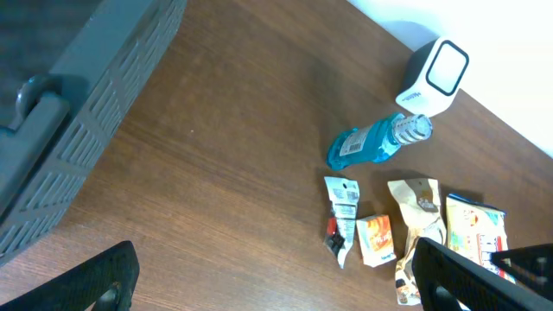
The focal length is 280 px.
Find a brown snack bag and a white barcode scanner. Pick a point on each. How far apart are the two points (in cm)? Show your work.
Brown snack bag: pixel (416, 193), depth ≈ 48.2 cm
White barcode scanner: pixel (438, 61), depth ≈ 49.6 cm
Offset across the image ≈ 23.7 cm
Depth offset = 49.6 − 48.2 = 1.4 cm
Total distance = √(offset across the image² + depth offset²) = √(23.7² + 1.4²) = 23.7 cm
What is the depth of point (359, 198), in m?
0.484
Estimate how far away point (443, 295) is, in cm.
8.3
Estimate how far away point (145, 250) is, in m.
0.353
